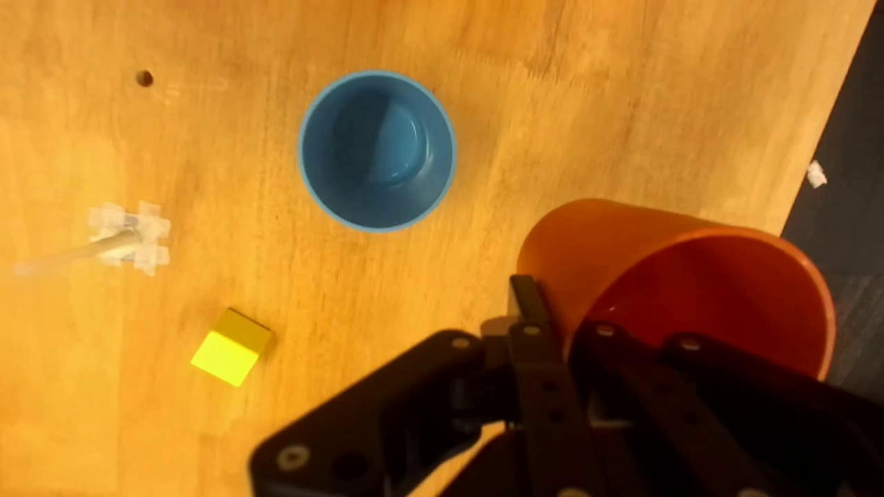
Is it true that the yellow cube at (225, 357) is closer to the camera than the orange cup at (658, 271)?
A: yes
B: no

B

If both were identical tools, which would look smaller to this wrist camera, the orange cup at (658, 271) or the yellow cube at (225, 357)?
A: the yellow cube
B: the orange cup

A

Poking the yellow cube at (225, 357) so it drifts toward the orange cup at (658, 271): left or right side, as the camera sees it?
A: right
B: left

B

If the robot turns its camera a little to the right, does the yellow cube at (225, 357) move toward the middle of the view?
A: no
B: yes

A

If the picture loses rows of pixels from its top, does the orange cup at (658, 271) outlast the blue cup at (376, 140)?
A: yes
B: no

A

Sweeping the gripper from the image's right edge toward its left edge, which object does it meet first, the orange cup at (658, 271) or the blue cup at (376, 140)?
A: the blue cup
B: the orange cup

B

